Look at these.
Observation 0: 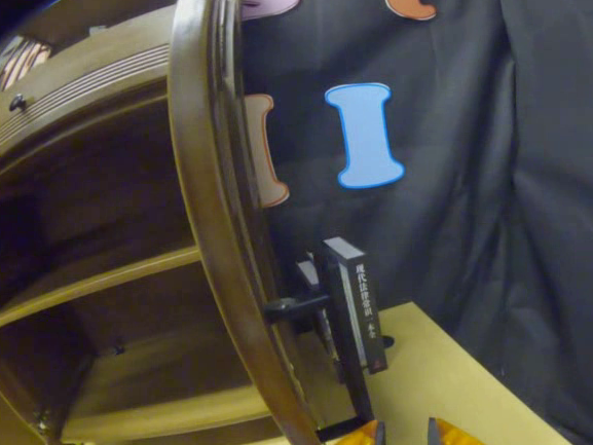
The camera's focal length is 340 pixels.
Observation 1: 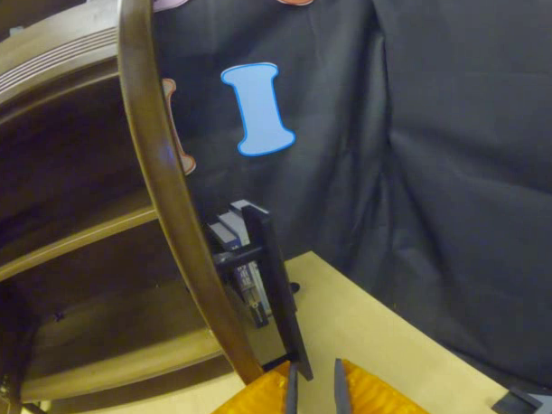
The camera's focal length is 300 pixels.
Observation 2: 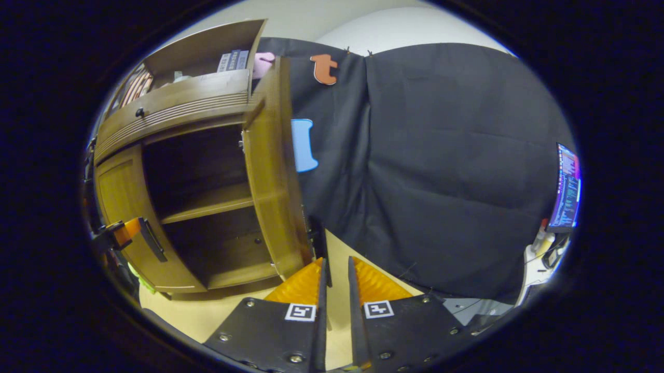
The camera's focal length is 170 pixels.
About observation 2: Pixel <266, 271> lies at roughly 41.2cm from the camera.
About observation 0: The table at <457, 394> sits 38.6cm from the camera.
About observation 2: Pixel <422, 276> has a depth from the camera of 76.2cm.
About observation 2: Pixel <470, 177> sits 54.2cm from the camera.
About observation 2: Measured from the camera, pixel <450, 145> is 59.5cm away.
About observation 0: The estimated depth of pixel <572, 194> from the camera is 57.7cm.
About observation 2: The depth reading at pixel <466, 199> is 56.7cm.
